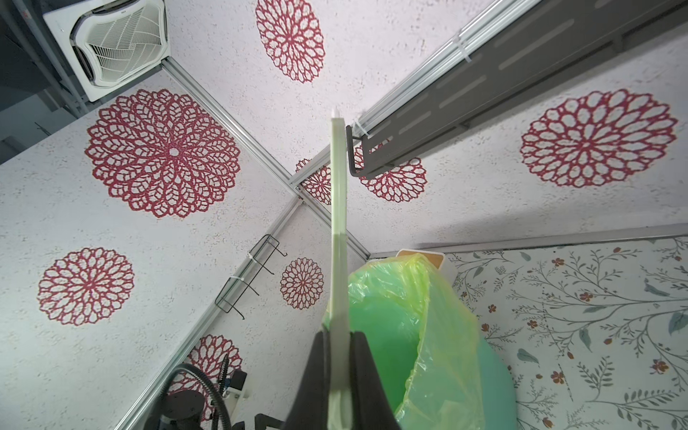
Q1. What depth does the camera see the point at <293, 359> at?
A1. roughly 81.7cm

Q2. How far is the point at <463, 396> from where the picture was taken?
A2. roughly 24.7cm

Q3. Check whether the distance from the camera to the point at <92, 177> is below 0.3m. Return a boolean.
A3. false

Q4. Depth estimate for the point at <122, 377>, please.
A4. roughly 59.2cm

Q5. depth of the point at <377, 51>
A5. roughly 43.2cm

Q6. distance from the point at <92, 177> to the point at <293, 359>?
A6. roughly 76.5cm

